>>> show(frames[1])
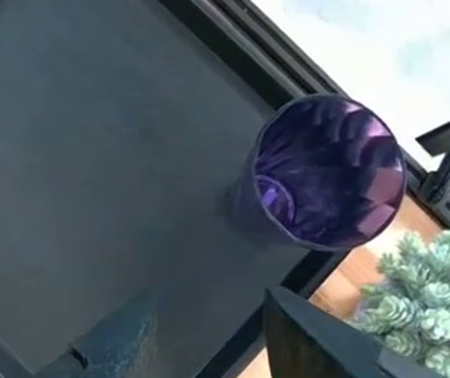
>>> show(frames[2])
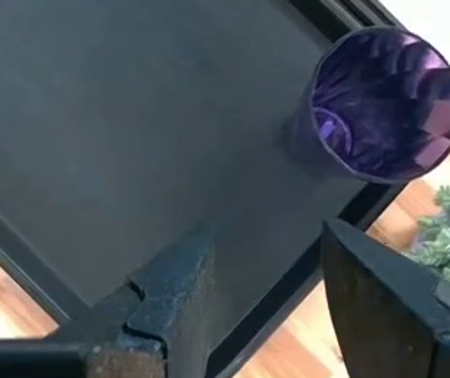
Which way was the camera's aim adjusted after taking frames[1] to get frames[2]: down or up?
Down.
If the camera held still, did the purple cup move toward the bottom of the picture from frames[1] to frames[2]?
No.
